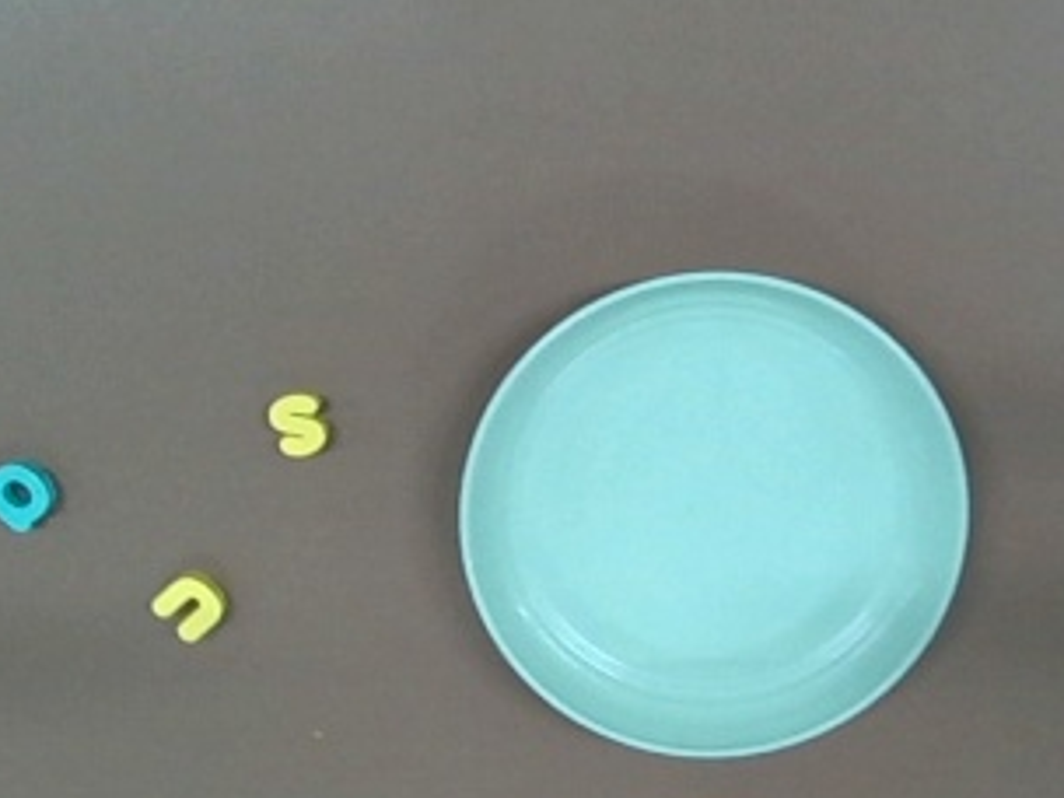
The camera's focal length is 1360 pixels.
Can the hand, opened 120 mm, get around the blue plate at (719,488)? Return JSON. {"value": false}
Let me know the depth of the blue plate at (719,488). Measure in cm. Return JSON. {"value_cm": 54.8}
